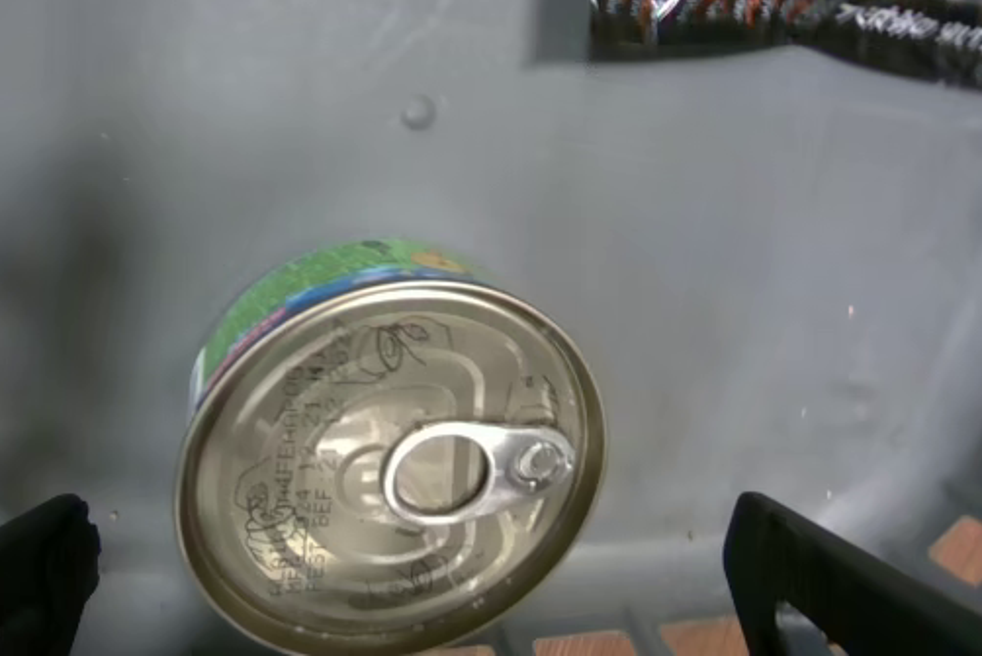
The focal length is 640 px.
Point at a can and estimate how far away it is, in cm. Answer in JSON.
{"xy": [396, 451], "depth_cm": 10.6}
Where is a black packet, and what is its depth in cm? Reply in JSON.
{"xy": [673, 10], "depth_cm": 11.6}
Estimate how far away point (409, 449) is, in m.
0.106
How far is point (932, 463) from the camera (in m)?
0.186
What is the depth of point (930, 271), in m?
0.167
